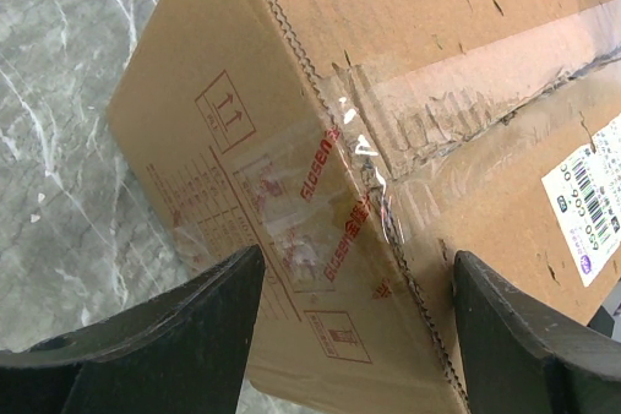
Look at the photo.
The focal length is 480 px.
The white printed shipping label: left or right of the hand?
Right.
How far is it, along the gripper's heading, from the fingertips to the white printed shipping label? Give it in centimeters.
6.2 cm.
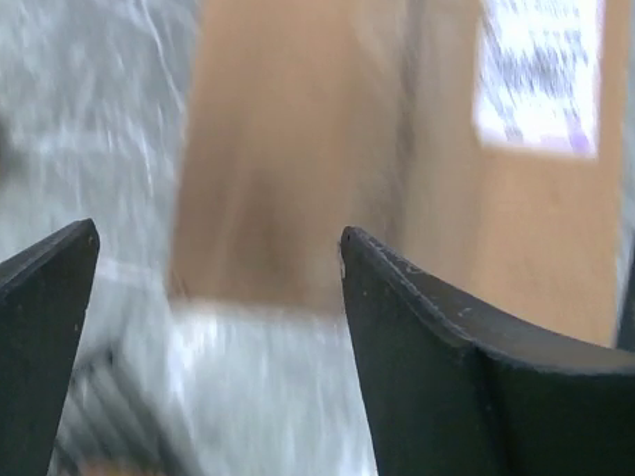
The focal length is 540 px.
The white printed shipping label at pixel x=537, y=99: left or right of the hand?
Right.
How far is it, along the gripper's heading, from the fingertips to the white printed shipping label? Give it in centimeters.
9.0 cm.
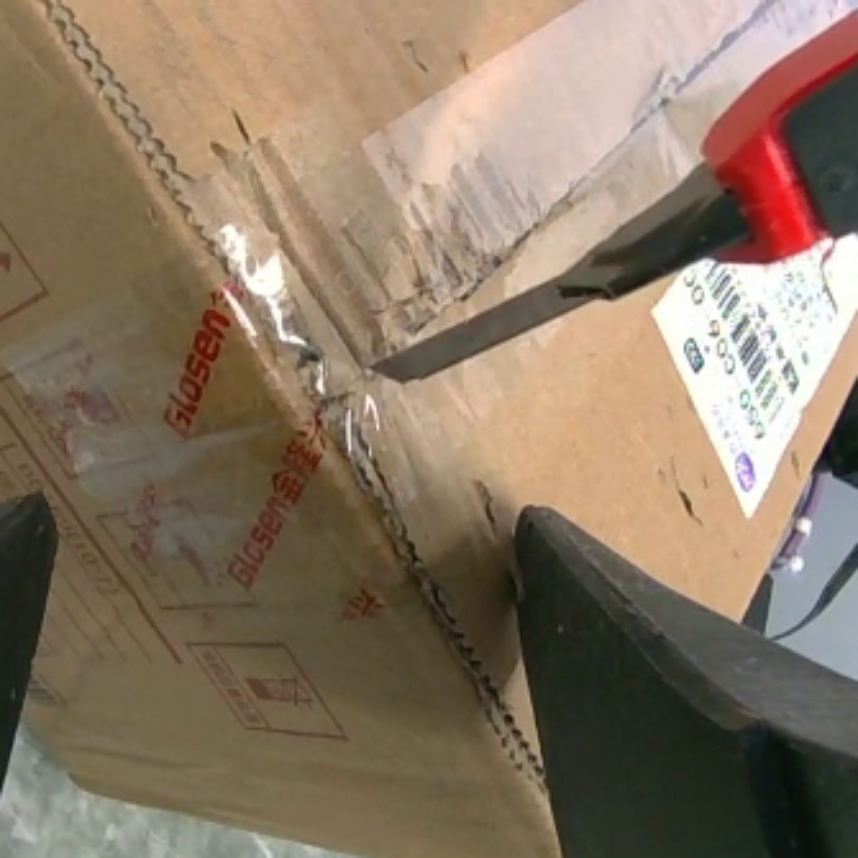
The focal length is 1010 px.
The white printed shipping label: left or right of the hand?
Right.
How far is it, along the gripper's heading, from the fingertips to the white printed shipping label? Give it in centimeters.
7.1 cm.
